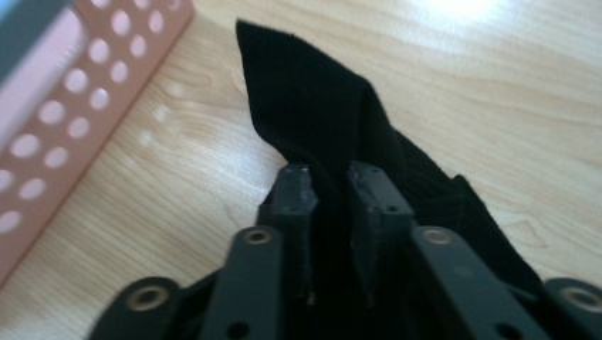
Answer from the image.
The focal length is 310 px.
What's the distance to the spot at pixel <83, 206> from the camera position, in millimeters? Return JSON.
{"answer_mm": 145}
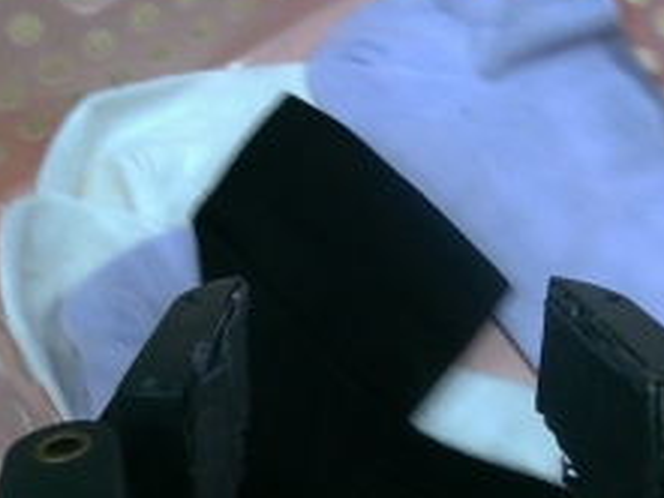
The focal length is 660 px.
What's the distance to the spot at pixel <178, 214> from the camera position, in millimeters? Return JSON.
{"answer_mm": 204}
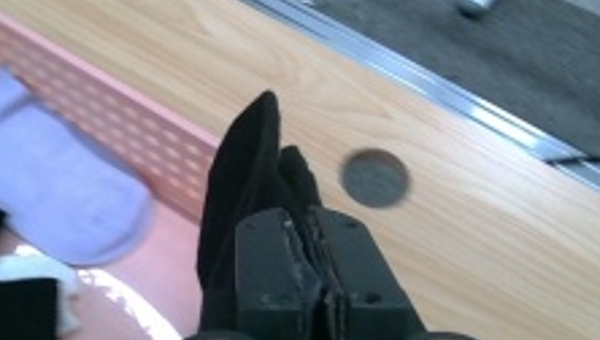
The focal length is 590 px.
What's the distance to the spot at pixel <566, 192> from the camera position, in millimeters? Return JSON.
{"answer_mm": 431}
